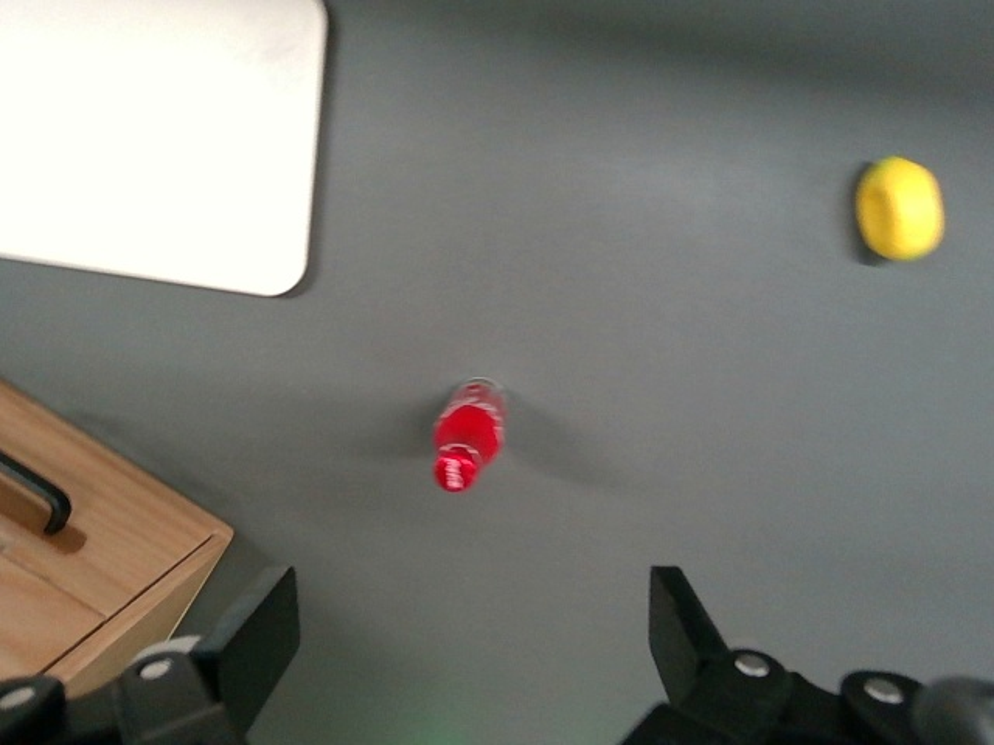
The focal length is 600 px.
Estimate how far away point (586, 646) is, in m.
0.623
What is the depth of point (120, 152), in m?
0.542
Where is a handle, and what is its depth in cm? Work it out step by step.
Pixel: (19, 472)
Endpoints: (14, 459), (64, 525)
Apparent size = sqrt((64 - 14)**2 + (525 - 459)**2) = 83 px
Physical size ~ 6.5 cm
Depth = focal length * physical size / apparent size = 600 * 6.5 / 83 = 47.0 cm
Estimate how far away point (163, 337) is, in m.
0.577
